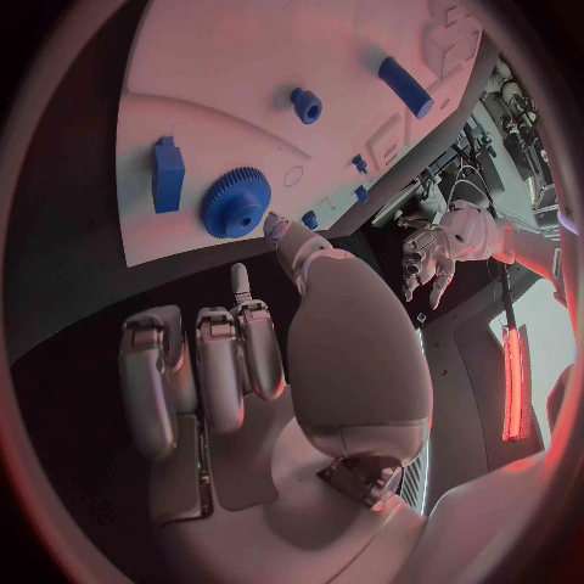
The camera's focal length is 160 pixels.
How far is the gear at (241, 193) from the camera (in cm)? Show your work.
Physical size ≈ 5.6 cm
Edges: (215, 236), (257, 169)
Size in pixels = √((257 − 215)² + (236 − 169)²) = 79 px
Depth = focal length × physical size / size in pixels = 160 × 5.6 / 79 = 11.3 cm
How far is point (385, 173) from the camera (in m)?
0.27
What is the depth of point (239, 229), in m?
0.13
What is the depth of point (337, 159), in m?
0.16
